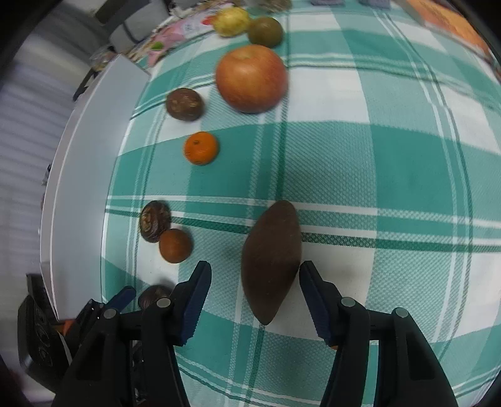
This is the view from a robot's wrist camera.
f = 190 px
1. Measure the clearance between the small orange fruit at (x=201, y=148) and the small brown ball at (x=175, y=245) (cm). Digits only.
6.1
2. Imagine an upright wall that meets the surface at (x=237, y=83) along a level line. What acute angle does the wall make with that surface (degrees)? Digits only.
47
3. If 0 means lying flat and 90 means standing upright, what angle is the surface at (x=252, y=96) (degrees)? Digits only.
67
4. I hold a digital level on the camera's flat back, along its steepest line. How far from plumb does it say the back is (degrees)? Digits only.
64
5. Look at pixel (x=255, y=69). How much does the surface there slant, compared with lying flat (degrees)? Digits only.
36
